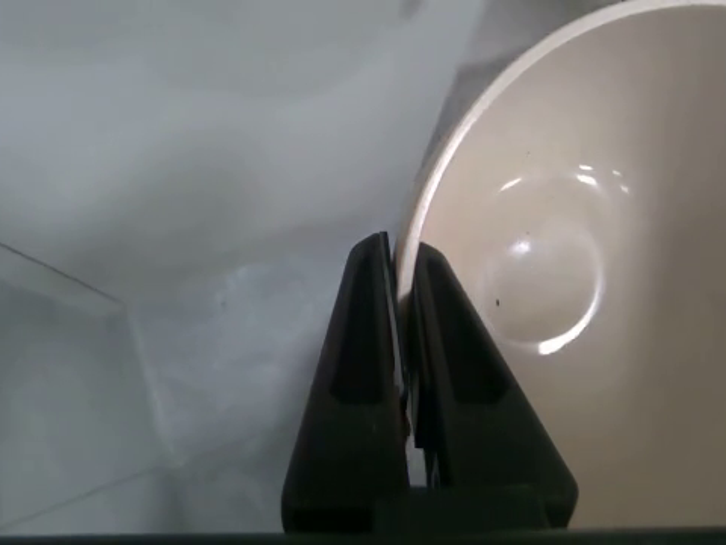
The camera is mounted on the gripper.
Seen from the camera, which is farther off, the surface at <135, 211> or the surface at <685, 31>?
The surface at <135, 211>.
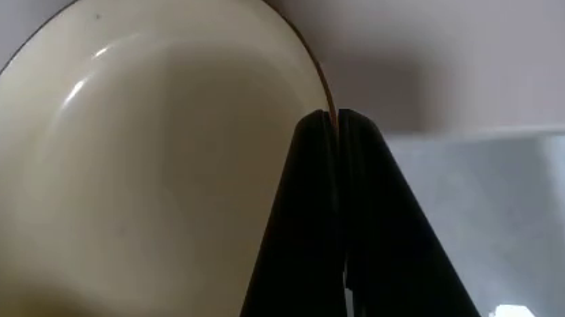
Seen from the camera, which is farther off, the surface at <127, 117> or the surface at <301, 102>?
The surface at <127, 117>.
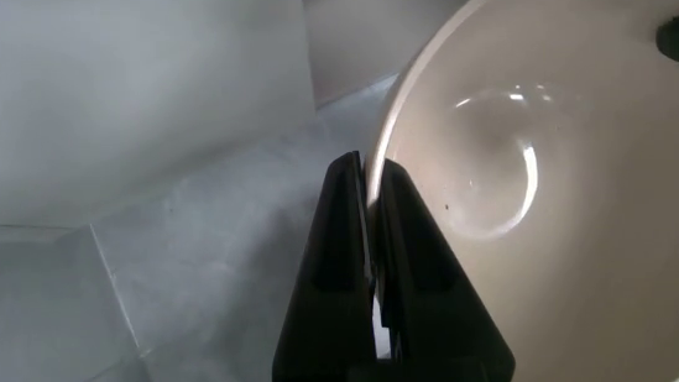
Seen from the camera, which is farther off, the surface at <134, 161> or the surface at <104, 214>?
The surface at <104, 214>.
